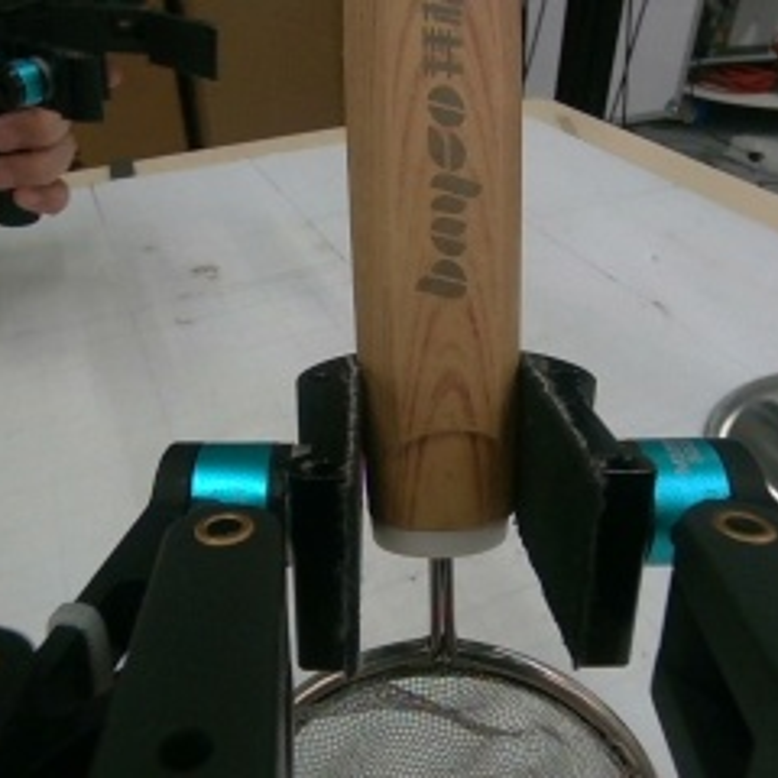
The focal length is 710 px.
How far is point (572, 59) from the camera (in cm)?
140.8
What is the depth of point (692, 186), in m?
0.534
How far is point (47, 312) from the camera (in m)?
0.383
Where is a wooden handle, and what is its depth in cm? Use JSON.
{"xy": [429, 47], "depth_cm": 8.9}
